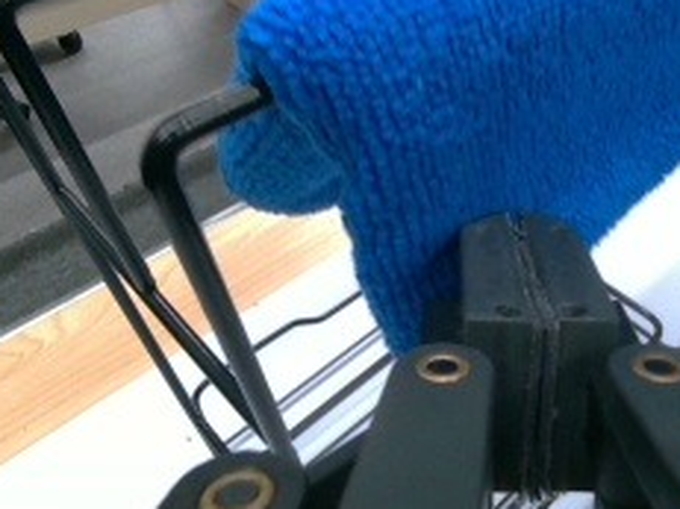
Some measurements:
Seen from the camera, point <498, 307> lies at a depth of 3 inches.
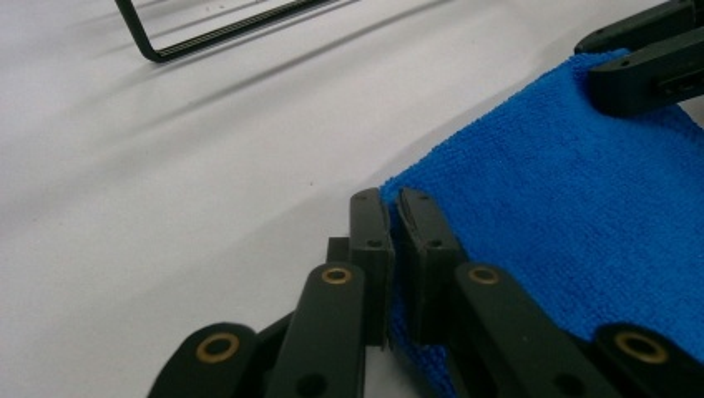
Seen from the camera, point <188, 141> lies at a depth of 5 inches.
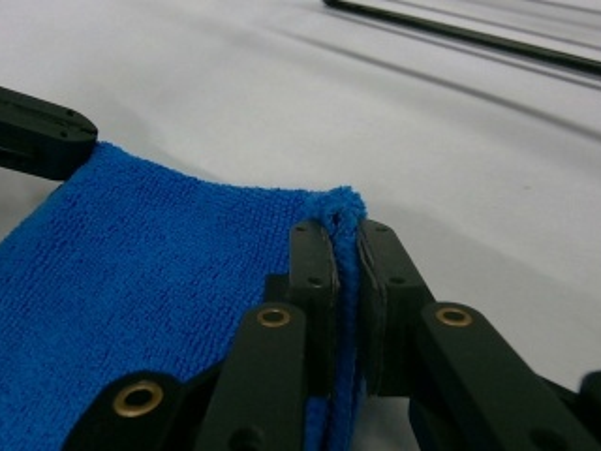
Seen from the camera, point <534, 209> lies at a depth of 5 inches.
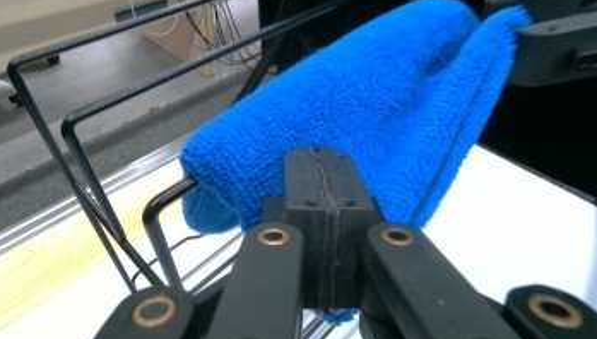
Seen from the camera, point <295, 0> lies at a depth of 53 inches.
